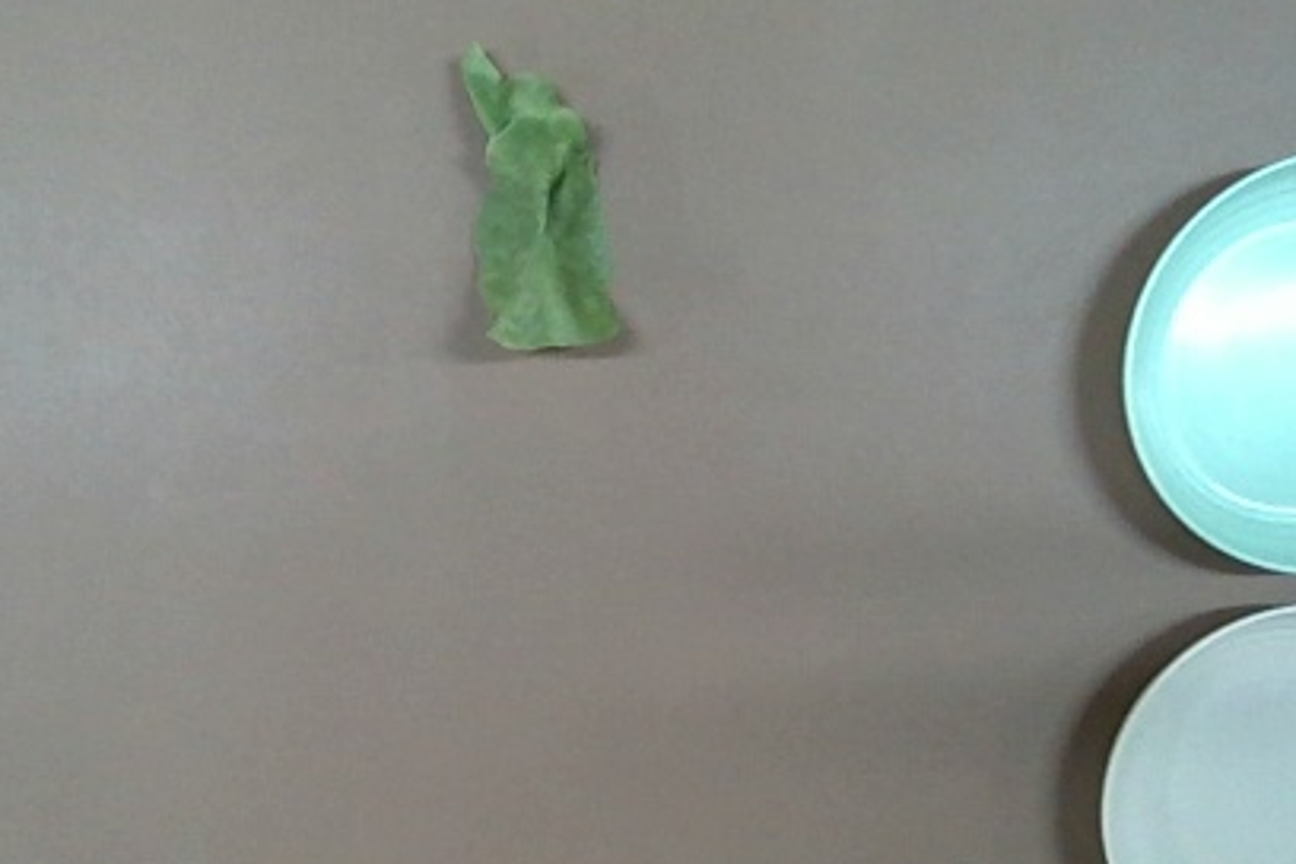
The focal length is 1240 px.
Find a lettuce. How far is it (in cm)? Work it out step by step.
Location: (538, 249)
Endpoints: (482, 205), (598, 186)
Size in pixels = sqrt((598 - 482)^2 + (205 - 186)^2) = 118 px
Actual size: about 5.6 cm
Depth = focal length * actual size / size in pixels = 1240 * 5.6 / 118 = 58.8 cm
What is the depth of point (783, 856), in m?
0.635
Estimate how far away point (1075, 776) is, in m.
0.627
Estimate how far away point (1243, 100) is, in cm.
58.6
